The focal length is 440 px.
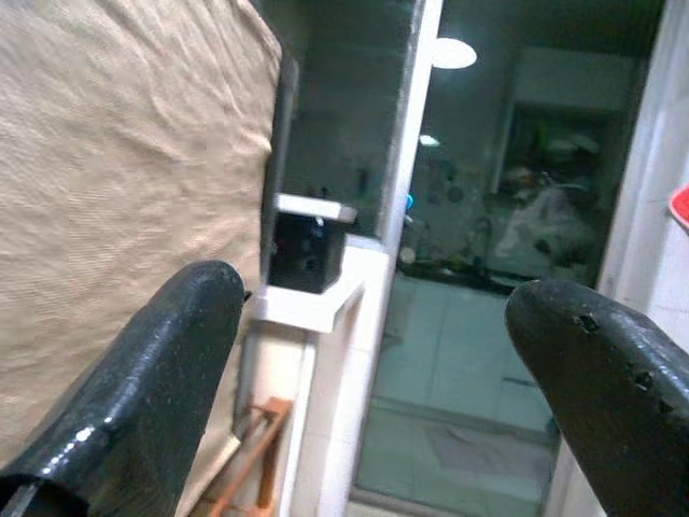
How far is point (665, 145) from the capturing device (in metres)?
0.928

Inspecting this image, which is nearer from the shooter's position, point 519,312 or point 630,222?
point 519,312

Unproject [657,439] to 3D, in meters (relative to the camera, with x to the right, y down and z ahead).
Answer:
(0.045, 0.027, 0.062)

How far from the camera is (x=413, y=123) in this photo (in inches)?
40.96

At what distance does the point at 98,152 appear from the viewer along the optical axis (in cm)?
24.9

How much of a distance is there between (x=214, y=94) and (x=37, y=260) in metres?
0.205

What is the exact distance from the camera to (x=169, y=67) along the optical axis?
29.7 cm

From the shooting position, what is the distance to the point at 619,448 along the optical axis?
70 millimetres

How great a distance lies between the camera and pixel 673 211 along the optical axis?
0.881 m

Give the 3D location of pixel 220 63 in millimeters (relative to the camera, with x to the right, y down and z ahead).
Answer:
(-100, -158, 364)

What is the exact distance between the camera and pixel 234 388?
1.916ft

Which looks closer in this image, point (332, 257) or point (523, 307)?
point (523, 307)

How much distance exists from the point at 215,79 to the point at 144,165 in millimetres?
117

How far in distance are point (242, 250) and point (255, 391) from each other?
1.096ft

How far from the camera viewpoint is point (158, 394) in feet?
0.205

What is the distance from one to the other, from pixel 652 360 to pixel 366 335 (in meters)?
1.102

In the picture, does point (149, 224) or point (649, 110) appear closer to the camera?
point (149, 224)

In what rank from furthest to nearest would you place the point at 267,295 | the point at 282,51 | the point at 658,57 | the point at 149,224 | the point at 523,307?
the point at 658,57 → the point at 267,295 → the point at 282,51 → the point at 149,224 → the point at 523,307

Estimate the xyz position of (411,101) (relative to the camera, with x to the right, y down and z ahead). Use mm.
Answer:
(169, -358, 1035)

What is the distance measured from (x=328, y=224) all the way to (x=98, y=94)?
1.853 ft

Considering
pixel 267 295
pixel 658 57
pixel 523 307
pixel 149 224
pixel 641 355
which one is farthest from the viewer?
pixel 658 57

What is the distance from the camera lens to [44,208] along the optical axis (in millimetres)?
221

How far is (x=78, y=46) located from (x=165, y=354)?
22.7 centimetres
